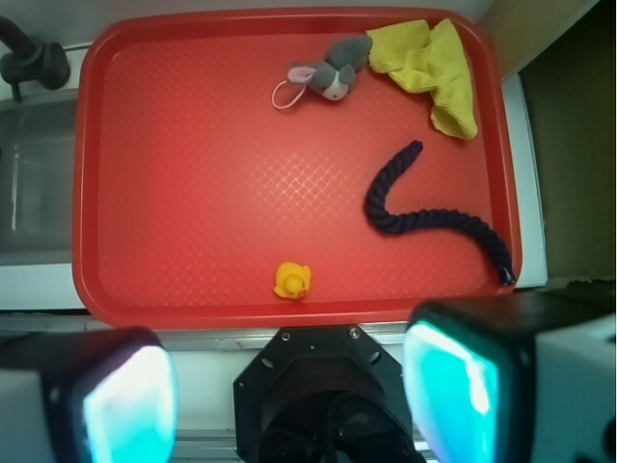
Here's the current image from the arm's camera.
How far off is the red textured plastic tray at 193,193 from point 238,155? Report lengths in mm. 55 mm.
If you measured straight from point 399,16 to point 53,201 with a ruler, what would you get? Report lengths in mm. 390 mm.
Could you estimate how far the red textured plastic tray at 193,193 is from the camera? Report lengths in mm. 297 mm.
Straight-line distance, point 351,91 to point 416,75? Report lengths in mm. 65 mm.
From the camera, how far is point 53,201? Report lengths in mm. 308 mm.
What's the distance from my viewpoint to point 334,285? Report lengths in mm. 291 mm.
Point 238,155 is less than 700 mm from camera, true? Yep.
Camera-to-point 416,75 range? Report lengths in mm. 300 mm.
